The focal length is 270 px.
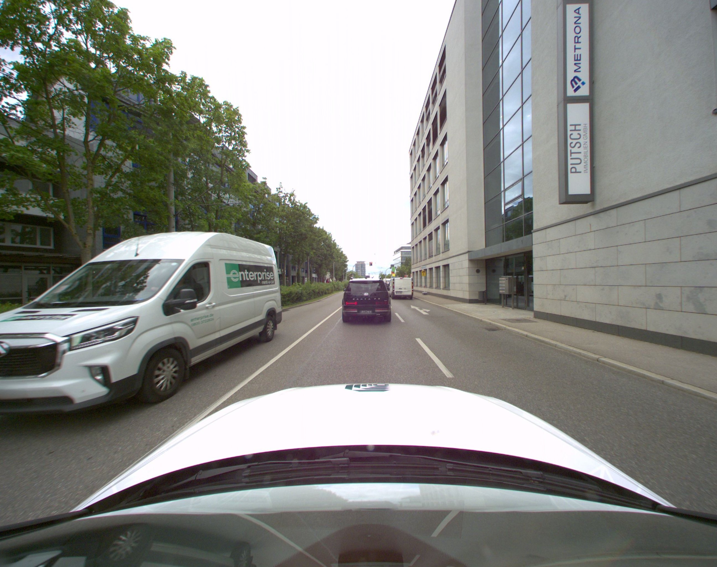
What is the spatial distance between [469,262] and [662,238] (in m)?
11.3

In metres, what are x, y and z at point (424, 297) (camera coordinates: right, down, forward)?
(5.44, 1.41, 24.08)

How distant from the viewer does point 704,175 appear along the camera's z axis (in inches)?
198

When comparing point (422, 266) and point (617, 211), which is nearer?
point (617, 211)

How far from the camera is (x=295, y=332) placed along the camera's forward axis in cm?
860

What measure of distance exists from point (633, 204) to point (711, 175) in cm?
151

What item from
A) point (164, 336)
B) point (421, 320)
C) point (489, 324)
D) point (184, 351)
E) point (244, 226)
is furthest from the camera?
point (244, 226)

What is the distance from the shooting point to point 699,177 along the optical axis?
16.9ft

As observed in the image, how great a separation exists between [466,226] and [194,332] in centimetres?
1653

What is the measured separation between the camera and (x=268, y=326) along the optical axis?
7.51 metres

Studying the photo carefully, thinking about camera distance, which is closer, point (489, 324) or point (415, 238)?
point (489, 324)

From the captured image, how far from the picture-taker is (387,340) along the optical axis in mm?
7009

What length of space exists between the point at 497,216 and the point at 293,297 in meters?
15.0

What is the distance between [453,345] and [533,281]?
6003 millimetres

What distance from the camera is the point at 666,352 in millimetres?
5192

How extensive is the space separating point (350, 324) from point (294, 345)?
3.31 metres

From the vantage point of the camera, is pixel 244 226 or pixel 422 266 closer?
pixel 244 226

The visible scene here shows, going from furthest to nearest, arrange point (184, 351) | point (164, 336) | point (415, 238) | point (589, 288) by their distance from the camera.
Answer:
1. point (415, 238)
2. point (589, 288)
3. point (184, 351)
4. point (164, 336)

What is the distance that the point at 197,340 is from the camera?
455cm

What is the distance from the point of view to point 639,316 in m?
6.29

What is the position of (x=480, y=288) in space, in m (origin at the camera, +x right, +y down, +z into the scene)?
(7.44, 0.41, 17.09)

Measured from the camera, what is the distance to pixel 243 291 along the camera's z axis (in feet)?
19.9

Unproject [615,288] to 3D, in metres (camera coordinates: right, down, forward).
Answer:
(6.47, 0.18, 6.89)
